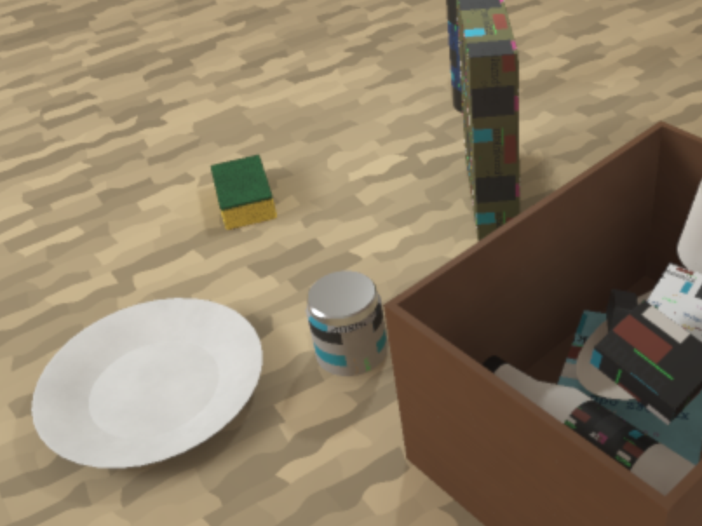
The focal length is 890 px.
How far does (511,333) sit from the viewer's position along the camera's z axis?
92.3cm

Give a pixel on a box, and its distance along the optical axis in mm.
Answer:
[701, 305], 776 mm

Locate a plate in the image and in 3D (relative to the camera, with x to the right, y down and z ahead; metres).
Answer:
(147, 382), at (-0.231, 0.138, 1.048)

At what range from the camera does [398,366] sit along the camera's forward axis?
81.7 centimetres

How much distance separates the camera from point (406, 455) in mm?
911

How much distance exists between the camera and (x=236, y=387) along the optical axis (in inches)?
39.73

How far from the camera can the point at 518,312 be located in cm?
91.3

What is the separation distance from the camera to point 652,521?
603mm

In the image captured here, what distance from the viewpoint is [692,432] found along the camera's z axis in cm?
80.2

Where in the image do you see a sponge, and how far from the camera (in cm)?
(243, 192), 125.1 cm

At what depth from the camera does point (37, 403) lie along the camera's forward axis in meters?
1.020
